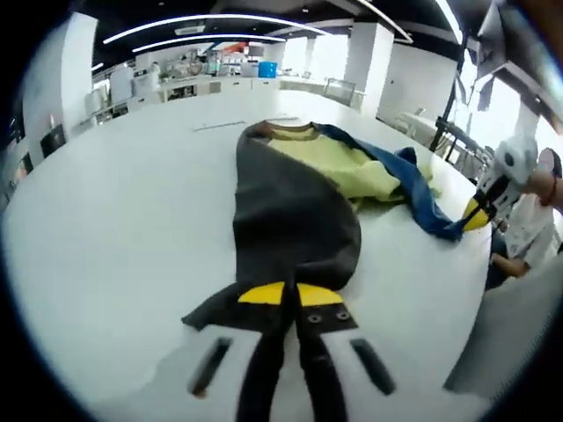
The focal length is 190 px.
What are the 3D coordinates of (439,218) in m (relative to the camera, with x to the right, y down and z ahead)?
(0.209, 0.013, 0.198)

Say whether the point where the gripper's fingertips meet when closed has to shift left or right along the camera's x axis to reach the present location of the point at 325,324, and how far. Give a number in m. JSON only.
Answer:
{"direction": "right", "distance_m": 0.019}

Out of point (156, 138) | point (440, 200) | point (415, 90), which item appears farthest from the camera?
point (415, 90)

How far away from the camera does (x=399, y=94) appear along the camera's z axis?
3500mm

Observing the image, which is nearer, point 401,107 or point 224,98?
point 224,98

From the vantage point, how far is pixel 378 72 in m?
3.100

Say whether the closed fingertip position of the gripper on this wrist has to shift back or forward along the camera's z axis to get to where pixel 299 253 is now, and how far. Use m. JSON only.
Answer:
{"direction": "forward", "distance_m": 0.027}

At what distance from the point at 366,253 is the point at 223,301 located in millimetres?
138

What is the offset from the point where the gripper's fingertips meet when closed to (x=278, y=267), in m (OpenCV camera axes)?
(-0.006, -0.004, 0.018)

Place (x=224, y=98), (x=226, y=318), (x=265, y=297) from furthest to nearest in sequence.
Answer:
(x=224, y=98)
(x=265, y=297)
(x=226, y=318)

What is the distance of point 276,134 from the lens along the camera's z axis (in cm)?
34.5

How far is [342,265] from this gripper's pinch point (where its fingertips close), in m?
0.047

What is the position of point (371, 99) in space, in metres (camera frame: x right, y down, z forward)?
(1.964, -2.590, 3.569)

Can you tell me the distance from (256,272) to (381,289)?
0.366ft

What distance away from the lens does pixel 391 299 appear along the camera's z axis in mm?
136

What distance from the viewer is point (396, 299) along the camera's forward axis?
0.136 meters

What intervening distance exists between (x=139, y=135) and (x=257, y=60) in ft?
16.701

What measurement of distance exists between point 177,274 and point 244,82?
7.783 feet

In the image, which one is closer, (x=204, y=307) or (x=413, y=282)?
(x=204, y=307)

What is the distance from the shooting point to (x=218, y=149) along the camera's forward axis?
299 mm

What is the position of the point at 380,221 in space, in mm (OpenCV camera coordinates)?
(113, 15, 210)

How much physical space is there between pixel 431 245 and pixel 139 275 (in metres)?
0.328

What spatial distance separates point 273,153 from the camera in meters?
0.236

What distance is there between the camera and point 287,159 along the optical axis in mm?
218

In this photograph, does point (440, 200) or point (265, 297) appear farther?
point (440, 200)

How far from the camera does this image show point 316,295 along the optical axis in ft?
0.321

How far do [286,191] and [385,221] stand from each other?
12.9 centimetres
